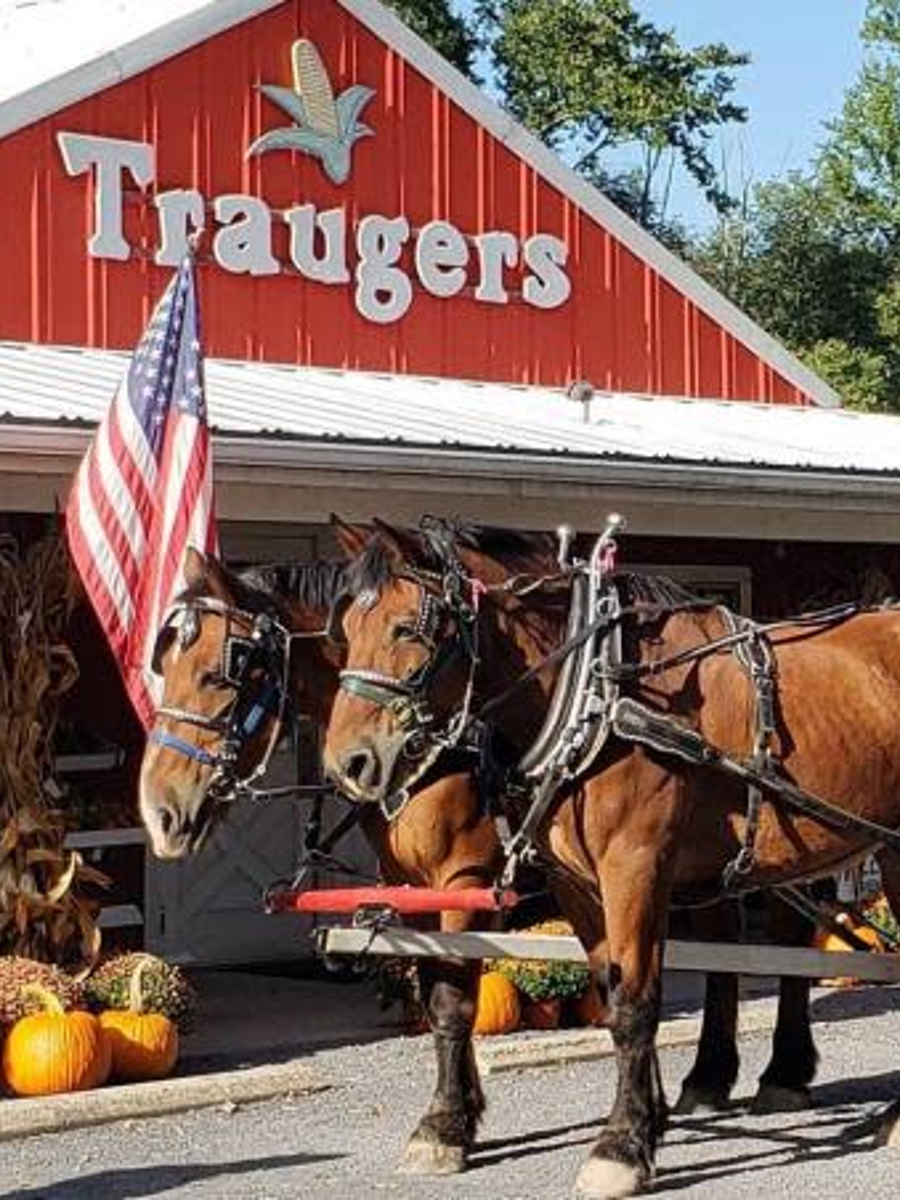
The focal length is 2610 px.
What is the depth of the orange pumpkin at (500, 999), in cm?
1171.1
